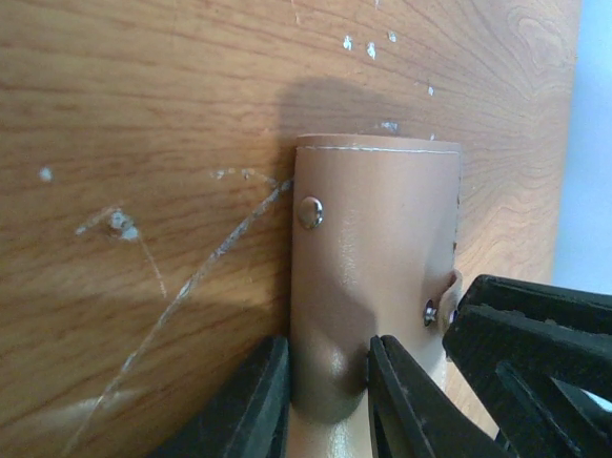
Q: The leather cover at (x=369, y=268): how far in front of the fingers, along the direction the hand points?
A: around 0.005m
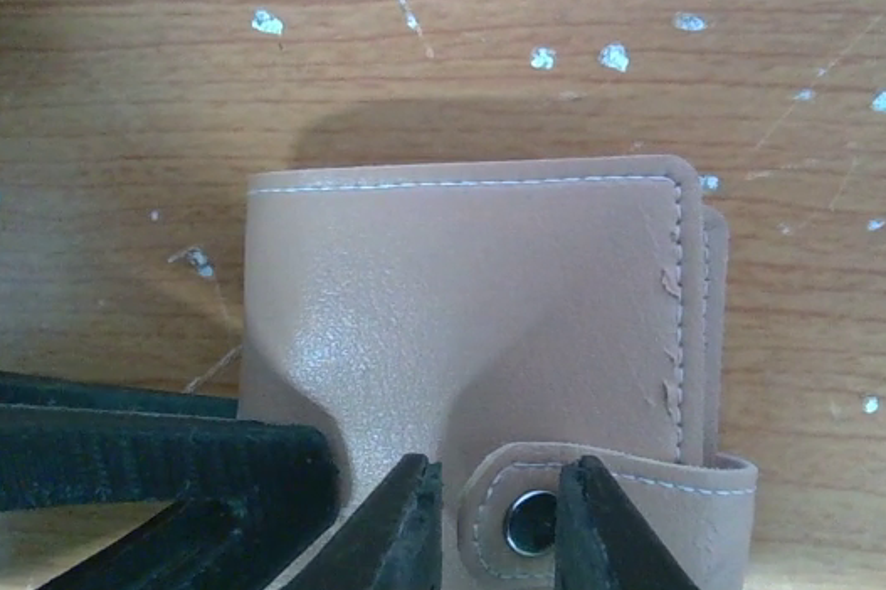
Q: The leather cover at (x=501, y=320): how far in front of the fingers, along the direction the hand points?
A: around 0.012m
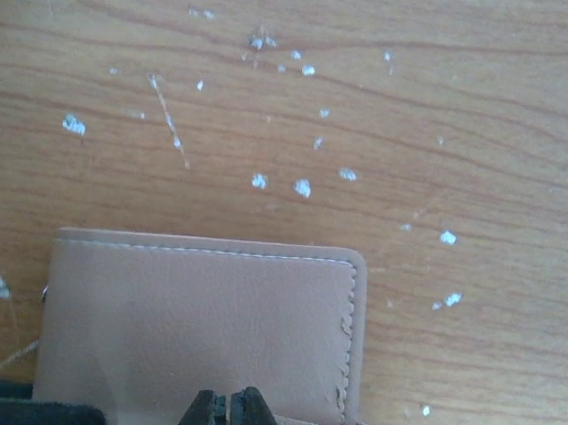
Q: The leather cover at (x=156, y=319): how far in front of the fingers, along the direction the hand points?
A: around 0.013m
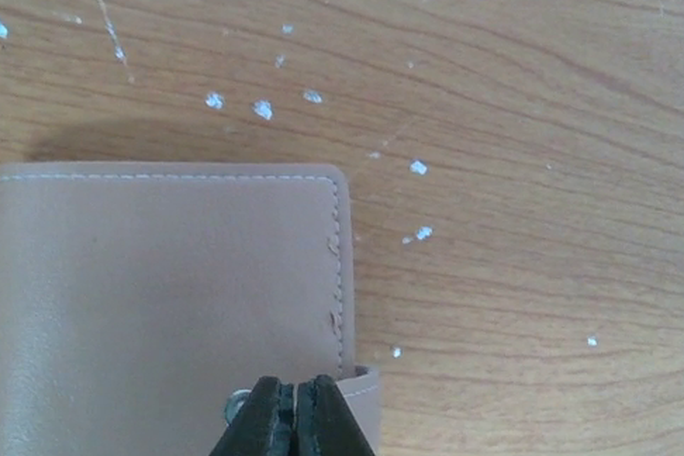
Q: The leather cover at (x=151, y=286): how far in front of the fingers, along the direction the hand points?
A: around 0.022m
